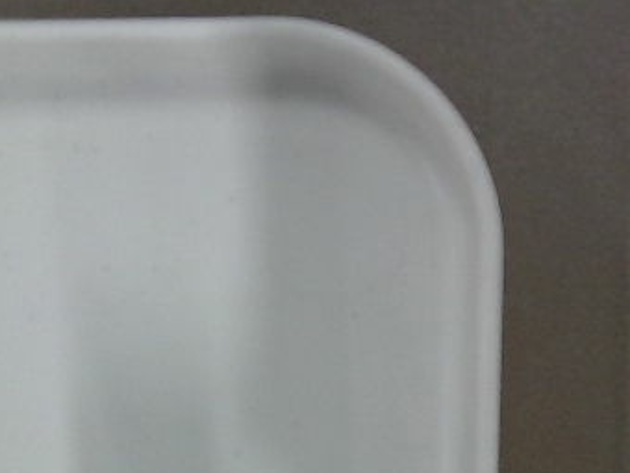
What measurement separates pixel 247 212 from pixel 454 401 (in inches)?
1.85

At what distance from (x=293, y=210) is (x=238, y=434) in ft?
0.130

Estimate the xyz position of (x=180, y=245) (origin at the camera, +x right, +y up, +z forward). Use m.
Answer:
(-0.022, -0.002, 0.147)

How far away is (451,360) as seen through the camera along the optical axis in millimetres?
140

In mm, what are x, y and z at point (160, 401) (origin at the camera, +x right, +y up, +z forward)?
(-26, -28, 150)

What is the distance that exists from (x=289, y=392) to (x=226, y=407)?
11 millimetres

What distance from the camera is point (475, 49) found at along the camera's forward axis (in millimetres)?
139

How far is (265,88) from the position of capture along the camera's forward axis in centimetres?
14.3

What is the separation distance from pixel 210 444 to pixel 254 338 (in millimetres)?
20

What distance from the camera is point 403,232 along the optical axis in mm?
140

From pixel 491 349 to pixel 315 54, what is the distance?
0.056 m

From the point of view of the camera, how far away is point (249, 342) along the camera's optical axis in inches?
5.76

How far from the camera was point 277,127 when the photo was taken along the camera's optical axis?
0.144m

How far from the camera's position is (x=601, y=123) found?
0.444ft

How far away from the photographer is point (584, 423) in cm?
13.8

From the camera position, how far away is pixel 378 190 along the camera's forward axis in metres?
0.141

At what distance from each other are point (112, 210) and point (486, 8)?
71 millimetres

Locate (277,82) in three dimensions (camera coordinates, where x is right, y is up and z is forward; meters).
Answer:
(-0.006, 0.025, 0.142)
